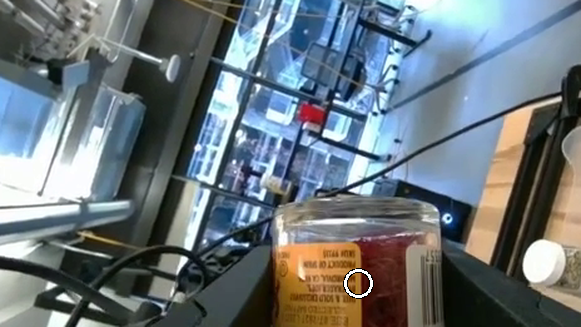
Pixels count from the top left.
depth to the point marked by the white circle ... 0.082 meters
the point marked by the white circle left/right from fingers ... 0.003 meters left
